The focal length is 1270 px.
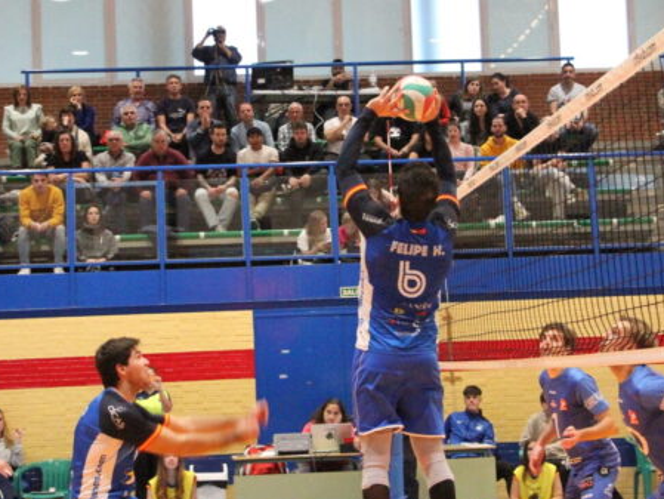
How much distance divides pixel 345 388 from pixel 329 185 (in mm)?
2816

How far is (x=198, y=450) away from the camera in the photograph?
667cm

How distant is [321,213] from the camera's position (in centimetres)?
1697

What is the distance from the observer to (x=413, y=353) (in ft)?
23.1

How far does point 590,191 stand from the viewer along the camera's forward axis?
14.5 meters

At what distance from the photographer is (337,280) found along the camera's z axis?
1732 centimetres

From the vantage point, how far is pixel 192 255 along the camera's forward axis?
1720 cm

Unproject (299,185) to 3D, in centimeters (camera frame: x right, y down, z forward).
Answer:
(-43, -84, 1691)

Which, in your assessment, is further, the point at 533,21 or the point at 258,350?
the point at 533,21

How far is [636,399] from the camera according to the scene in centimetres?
819

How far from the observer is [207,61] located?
2310 cm

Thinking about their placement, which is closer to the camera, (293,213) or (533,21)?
(293,213)

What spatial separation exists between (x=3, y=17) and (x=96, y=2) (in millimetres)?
1802

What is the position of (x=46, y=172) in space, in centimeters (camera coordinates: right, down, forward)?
(-374, -101, 1691)

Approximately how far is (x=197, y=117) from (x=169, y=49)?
17.3ft

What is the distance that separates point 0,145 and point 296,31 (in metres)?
6.11

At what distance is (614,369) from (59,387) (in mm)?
10589

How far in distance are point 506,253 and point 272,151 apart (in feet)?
14.8

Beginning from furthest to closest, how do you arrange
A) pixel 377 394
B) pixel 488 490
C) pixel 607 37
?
pixel 607 37 > pixel 488 490 > pixel 377 394

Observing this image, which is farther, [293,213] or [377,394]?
[293,213]

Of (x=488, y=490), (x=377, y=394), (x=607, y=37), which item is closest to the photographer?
(x=377, y=394)

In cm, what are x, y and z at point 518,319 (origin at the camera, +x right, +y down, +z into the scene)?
(223, 83, 1516)

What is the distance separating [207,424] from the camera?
6.66 meters
